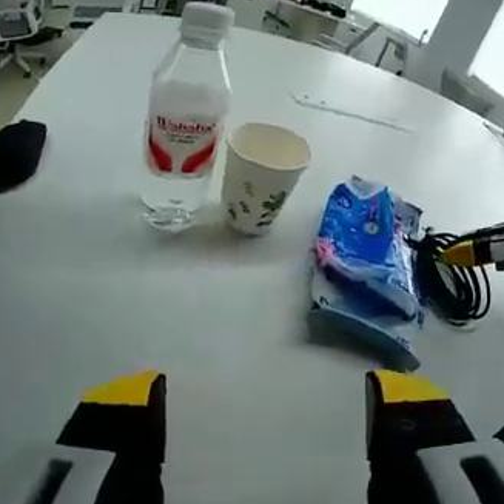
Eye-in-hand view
Query: If the black mouse stays put and the paper cup is nudged so they separate, which way is the paper cup nudged, left or right, as the camera sees it?
Result: right
Query: Looking from the camera, where would a wedge on the black mouse stop it from drifting sideways into the paper cup, left or right?
Result: right
